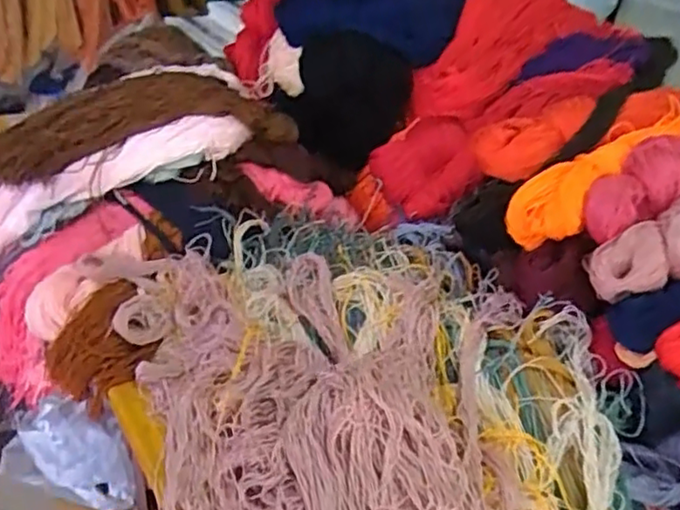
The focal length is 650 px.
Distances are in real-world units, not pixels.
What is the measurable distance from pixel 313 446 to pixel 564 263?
0.286m

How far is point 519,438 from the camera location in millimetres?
556

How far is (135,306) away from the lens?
2.221 feet

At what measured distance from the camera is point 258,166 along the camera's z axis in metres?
0.820

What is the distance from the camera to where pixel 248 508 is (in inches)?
20.53

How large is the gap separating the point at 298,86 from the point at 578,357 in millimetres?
576

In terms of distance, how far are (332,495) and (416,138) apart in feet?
1.441

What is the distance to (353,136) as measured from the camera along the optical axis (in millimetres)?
866

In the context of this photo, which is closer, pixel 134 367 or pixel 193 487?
pixel 193 487

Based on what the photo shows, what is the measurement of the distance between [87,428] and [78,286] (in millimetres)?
338

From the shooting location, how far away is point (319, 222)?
2.620 ft

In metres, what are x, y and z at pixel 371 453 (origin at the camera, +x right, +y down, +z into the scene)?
(0.025, 0.157, 0.513)

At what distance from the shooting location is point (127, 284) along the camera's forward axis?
2.256 feet

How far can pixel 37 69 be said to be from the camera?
92.29 inches

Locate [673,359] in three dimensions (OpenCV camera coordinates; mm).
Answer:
(272, 85, 528)

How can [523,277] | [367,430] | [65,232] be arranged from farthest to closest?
[65,232]
[523,277]
[367,430]

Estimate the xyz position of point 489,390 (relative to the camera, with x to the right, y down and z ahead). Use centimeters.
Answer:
(13.4, 12.2, 58.3)

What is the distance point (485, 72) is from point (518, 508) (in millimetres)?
478

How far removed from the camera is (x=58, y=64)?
7.747 feet

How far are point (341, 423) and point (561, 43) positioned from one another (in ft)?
1.806

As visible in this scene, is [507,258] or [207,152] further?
[207,152]

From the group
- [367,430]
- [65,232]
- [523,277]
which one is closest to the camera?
[367,430]

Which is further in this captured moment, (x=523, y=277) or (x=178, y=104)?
(x=178, y=104)
